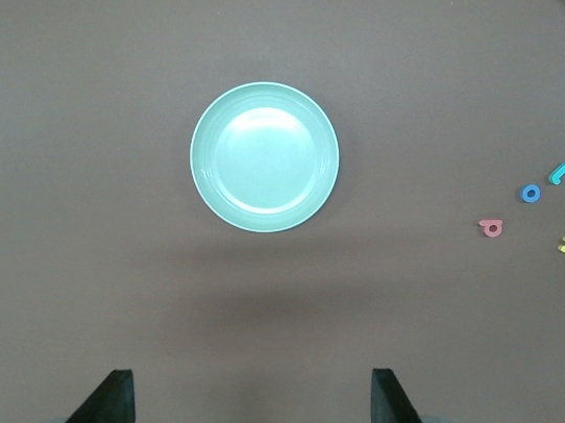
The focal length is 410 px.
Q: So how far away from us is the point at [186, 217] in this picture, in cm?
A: 57.4 centimeters
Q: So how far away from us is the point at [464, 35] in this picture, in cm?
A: 53.6 centimeters
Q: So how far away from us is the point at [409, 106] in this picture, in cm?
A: 54.9 centimeters
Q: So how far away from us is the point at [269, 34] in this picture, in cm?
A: 53.6 centimeters
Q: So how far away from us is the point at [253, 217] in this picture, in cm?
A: 56.1 centimeters
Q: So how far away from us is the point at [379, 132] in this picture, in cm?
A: 55.5 centimeters
